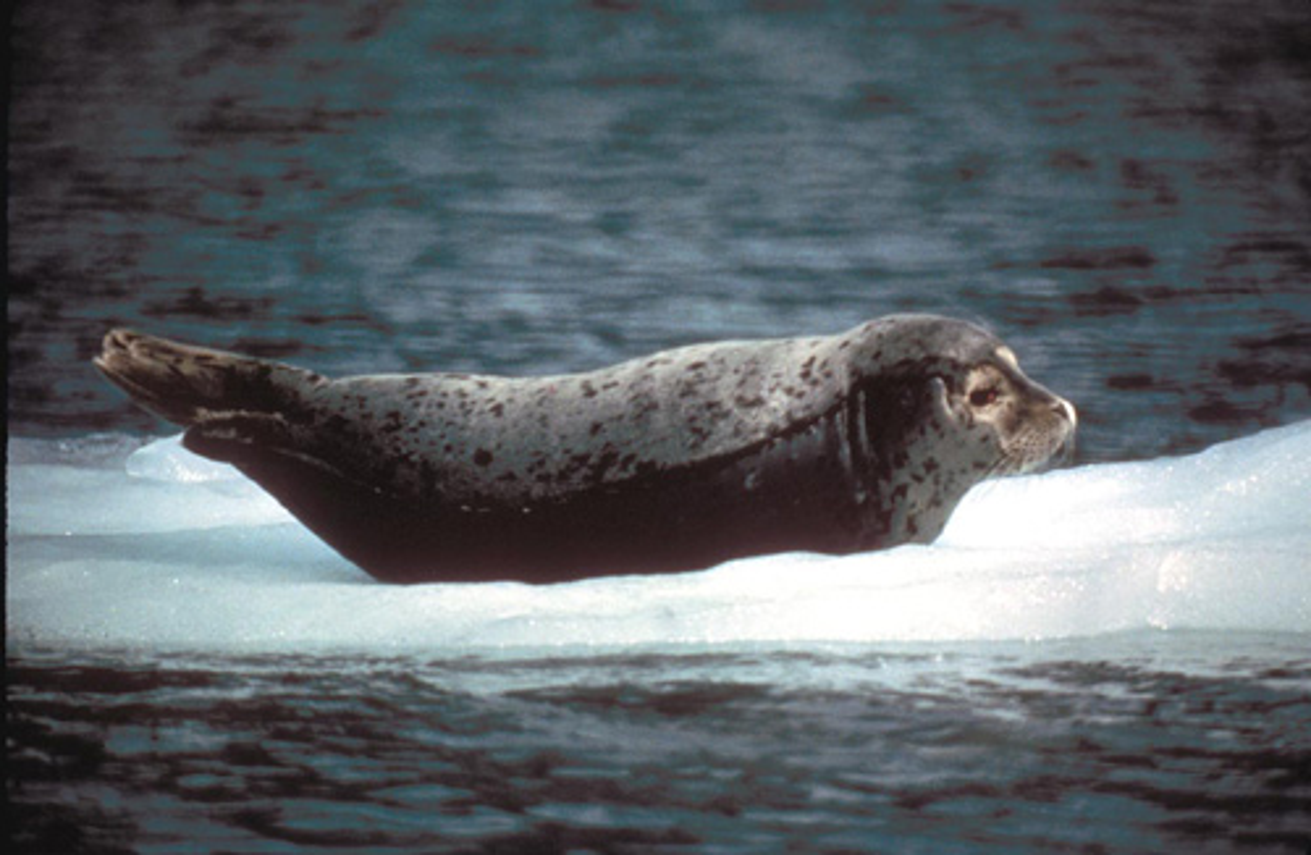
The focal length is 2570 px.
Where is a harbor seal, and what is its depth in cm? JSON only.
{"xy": [614, 449], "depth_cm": 389.7}
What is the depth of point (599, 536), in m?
3.900
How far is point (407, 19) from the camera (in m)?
4.599
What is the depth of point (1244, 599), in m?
3.556
